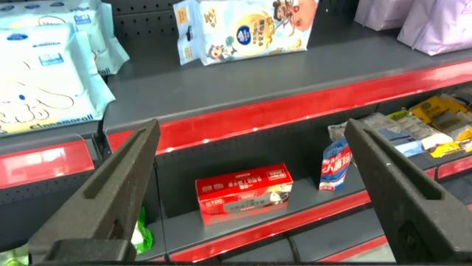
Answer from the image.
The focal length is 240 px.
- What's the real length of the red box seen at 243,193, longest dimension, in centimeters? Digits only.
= 23.8
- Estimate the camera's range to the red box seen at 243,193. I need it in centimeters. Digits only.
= 59.4
